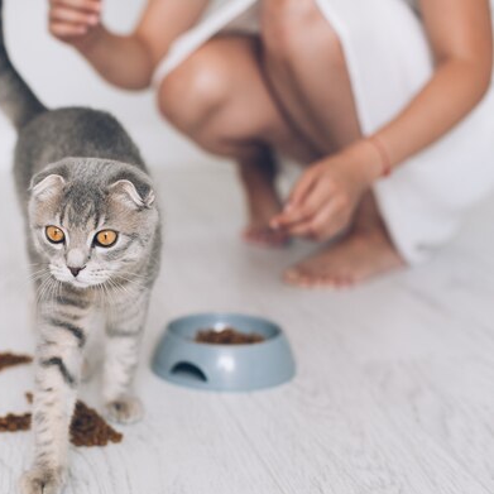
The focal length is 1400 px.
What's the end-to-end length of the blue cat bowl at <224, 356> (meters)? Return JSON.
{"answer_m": 0.16}
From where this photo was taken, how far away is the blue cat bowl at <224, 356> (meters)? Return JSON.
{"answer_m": 1.58}
